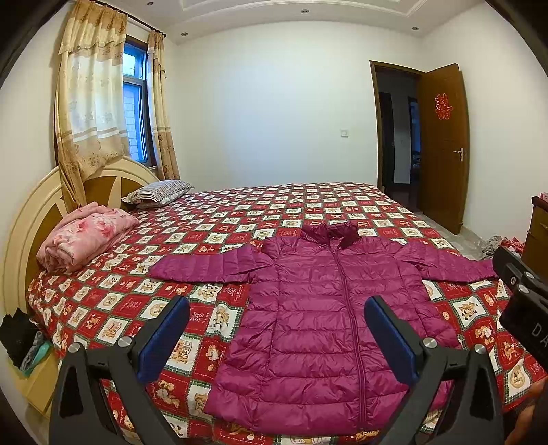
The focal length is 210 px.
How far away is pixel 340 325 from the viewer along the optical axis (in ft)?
1.070

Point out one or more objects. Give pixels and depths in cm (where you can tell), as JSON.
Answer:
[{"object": "magenta quilted puffer jacket", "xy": [319, 318], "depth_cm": 35.4}, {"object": "red checked bedspread", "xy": [212, 219], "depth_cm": 102.0}, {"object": "striped pillow", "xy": [158, 192], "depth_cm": 141.7}, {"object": "folded pink blanket", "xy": [86, 236]}]

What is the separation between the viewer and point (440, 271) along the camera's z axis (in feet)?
1.308

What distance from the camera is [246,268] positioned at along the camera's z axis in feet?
1.746

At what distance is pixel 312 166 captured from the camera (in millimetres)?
2409

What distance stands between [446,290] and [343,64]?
8.823ft

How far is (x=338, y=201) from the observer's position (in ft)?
3.678

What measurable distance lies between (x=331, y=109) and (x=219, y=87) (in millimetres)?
1384

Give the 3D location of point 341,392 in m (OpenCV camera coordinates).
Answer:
(0.091, 0.214, 0.219)

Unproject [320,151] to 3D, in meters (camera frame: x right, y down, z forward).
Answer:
(0.537, -1.000, 2.332)

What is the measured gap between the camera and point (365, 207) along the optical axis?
0.992 metres

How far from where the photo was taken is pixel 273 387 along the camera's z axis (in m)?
0.243

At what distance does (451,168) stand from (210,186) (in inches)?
118.67

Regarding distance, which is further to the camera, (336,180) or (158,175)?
(336,180)

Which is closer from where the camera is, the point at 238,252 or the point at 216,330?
the point at 216,330

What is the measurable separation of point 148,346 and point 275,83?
2.685 metres

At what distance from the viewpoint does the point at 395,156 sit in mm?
3662

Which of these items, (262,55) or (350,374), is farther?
(262,55)
